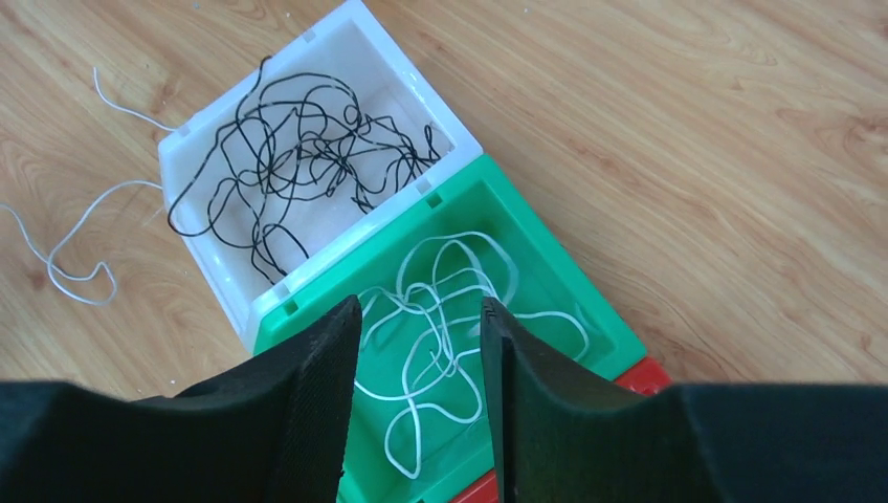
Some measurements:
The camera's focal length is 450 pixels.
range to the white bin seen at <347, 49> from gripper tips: 18.1 cm.
